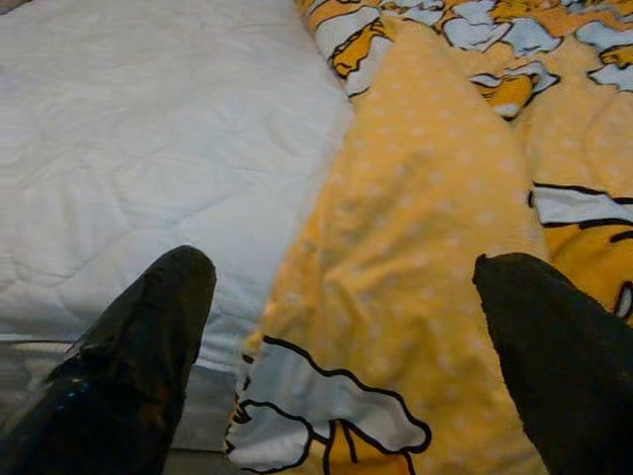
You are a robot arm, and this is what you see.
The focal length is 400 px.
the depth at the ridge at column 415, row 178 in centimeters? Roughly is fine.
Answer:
~32 cm
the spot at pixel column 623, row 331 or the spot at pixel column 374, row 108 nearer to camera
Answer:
the spot at pixel column 623, row 331
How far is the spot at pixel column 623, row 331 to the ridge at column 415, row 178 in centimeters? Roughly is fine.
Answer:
~26 cm
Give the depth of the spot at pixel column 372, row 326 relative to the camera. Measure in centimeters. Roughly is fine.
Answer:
~32 cm
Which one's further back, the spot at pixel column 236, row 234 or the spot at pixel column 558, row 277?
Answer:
the spot at pixel column 236, row 234
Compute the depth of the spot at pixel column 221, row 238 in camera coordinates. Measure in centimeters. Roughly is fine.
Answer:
~36 cm
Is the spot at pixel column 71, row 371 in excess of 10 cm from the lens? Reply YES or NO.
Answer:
NO
